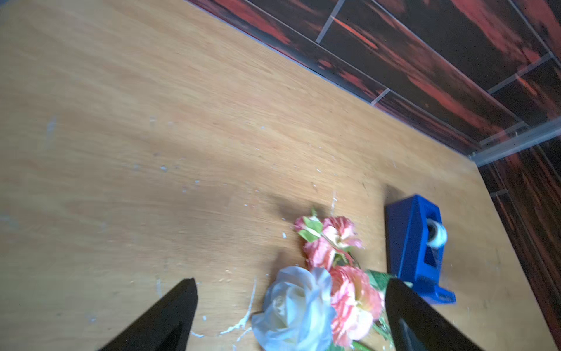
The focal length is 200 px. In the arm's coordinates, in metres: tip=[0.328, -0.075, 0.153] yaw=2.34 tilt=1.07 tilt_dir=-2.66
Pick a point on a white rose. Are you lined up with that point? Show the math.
White rose: at (291, 306)
Where the gripper would land if lowered vertically: (223, 294)
Error right in the image ≈ 0.055 m
Error up in the image ≈ -0.010 m
Image right, in the arm's axes = (cos(yaw), sin(yaw)) = (cos(2.34), sin(2.34)) = (-0.696, 0.718)
Image up, in the arm's axes = (-sin(yaw), cos(yaw)) = (-0.718, -0.696)
Move = error right * image right + error up * image up = 0.055 * (-0.696, 0.718) + (-0.010) * (-0.718, -0.696) = (-0.031, 0.046) m
Goal = tip + move = (0.328, -0.075) + (-0.031, 0.046) = (0.297, -0.029) m
Distance to move = sqrt((-0.031)^2 + 0.046^2) = 0.055 m
Lined up (within 0.02 m)? 0.055 >= 0.02, so no
